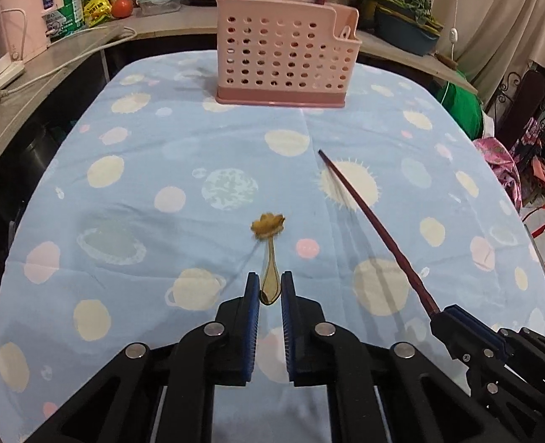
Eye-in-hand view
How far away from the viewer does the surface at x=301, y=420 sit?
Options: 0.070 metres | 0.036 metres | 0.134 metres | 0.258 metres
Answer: 0.134 metres
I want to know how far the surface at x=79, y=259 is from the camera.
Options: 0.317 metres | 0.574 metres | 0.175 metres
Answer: 0.175 metres
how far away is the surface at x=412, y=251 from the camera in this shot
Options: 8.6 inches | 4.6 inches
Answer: 8.6 inches
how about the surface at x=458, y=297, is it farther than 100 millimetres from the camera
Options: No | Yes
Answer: Yes
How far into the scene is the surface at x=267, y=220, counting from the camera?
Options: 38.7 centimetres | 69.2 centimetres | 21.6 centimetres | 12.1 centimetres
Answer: 21.6 centimetres
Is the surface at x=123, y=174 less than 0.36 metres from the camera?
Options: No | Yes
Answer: Yes
